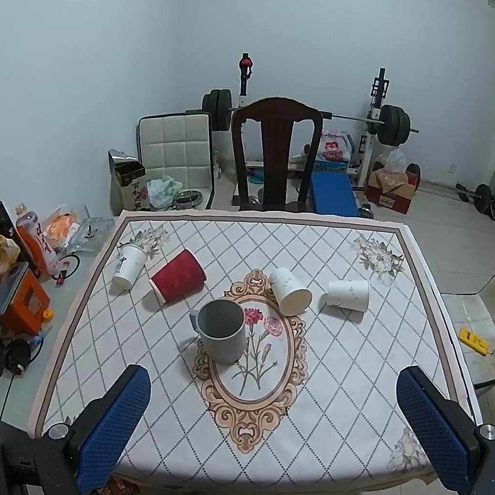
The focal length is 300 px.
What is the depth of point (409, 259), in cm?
77.3
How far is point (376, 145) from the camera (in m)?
2.115
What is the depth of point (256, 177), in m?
2.442
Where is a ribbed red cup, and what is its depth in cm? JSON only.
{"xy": [177, 275], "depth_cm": 60.8}
